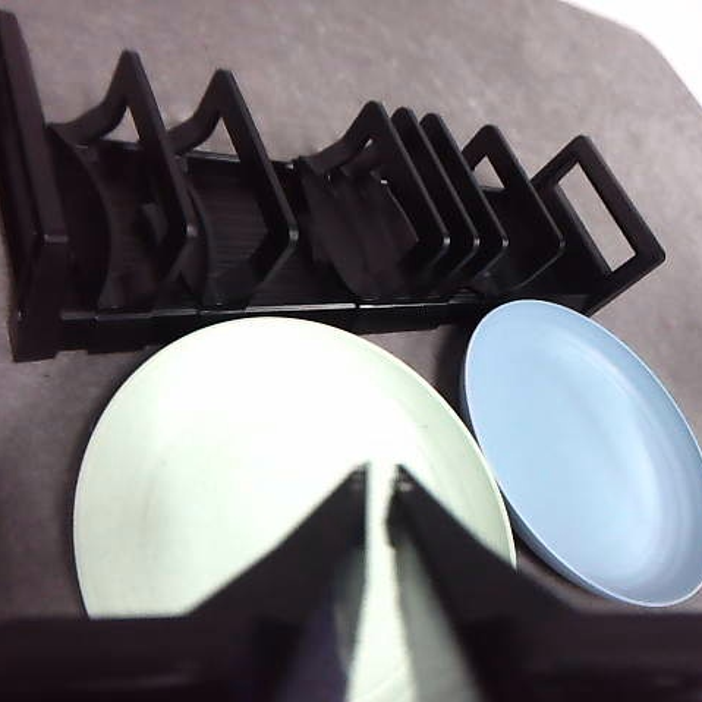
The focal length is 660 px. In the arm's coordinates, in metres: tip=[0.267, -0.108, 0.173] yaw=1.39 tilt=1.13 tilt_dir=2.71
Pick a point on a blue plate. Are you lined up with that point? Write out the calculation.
Blue plate: at (589, 446)
Going straight down, the gripper lands at: (166, 687)
Offset right in the picture ≈ 0.243 m
Offset up in the picture ≈ 0.174 m
Picture right, in the arm's axes = (cos(yaw), sin(yaw)) = (cos(1.39), sin(1.39)) = (0.180, 0.984)
Picture up, in the arm's axes = (-sin(yaw), cos(yaw)) = (-0.984, 0.180)
Move = offset right × picture right + offset up × picture up = 0.243 × (0.180, 0.984) + 0.174 × (-0.984, 0.180) = (-0.127, 0.270) m
Goal = tip + move = (0.267, -0.108) + (-0.127, 0.270) = (0.140, 0.162) m
Length of the move = √((-0.127)² + 0.270²) = 0.298 m
Lined up (within 0.02 m)? 0.298 ≥ 0.02, so no
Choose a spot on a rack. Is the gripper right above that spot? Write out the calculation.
Rack: at (334, 252)
Going straight down, the gripper lands at: (166, 687)
Offset right in the picture ≈ 0.041 m
Offset up in the picture ≈ 0.230 m
Picture right, in the arm's axes = (cos(yaw), sin(yaw)) = (cos(1.39), sin(1.39)) = (0.180, 0.984)
Picture up, in the arm's axes = (-sin(yaw), cos(yaw)) = (-0.984, 0.180)
Move = offset right × picture right + offset up × picture up = 0.041 × (0.180, 0.984) + 0.230 × (-0.984, 0.180) = (-0.219, 0.082) m
Goal = tip + move = (0.267, -0.108) + (-0.219, 0.082) = (0.048, -0.026) m
Length of the move = √((-0.219)² + 0.082²) = 0.234 m
Lined up (within 0.02 m)? 0.234 ≥ 0.02, so no
